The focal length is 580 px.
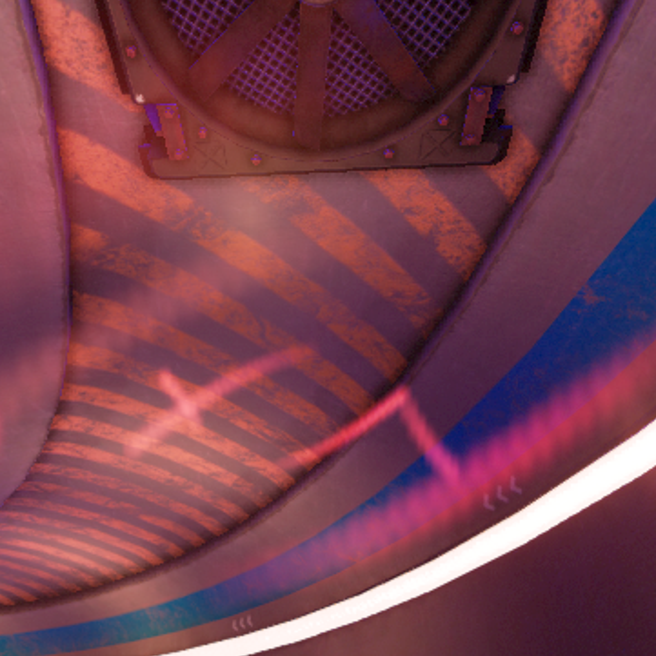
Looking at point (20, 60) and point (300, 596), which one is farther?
point (300, 596)

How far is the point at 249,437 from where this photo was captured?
17.6 meters

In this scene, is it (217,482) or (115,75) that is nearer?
(115,75)

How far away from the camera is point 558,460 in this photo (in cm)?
1262

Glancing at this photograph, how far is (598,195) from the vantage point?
10115 millimetres

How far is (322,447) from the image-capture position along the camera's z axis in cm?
1753

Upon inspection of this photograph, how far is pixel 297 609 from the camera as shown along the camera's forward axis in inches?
818

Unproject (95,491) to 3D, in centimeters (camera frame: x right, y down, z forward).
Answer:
(-860, 605, 2018)

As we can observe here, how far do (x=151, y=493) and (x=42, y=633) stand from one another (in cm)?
1648

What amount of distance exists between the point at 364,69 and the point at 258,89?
5.26ft

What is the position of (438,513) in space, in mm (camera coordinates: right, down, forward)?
(3056, 5226, 15838)

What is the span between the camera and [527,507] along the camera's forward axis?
14046 mm

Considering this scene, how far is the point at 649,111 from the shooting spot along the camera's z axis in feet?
30.0

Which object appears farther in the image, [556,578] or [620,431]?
[556,578]

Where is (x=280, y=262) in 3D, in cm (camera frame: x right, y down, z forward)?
(-105, -129, 1268)

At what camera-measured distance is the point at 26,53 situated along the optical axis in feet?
27.5

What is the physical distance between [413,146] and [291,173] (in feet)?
6.58

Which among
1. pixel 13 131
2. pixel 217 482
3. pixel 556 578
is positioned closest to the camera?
pixel 13 131

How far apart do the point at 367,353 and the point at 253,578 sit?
12822mm

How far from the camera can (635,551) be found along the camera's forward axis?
1069 cm

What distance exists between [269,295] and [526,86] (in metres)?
6.29

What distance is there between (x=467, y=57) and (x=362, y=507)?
42.2ft

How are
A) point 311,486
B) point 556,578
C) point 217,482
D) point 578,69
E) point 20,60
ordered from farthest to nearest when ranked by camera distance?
1. point 217,482
2. point 311,486
3. point 556,578
4. point 578,69
5. point 20,60
